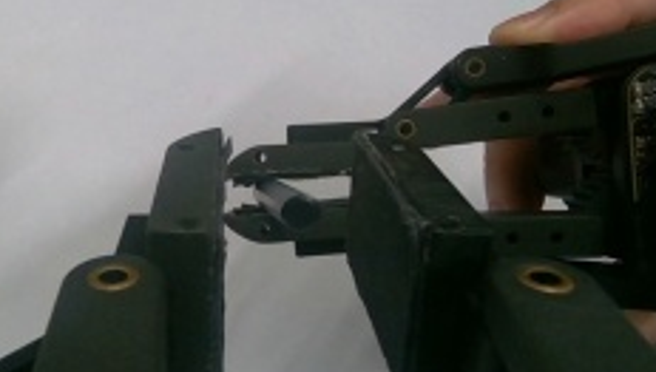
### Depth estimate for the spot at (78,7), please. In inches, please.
Roughly 11.7 in.

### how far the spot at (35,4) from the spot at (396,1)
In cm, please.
About 22.8 cm apart.

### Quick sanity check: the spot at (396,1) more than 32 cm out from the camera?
yes

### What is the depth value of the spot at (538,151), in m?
Looks like 0.187 m.

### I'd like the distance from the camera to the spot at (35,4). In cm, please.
Maybe 28.5 cm.

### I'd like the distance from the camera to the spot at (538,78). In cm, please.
Roughly 15.7 cm.

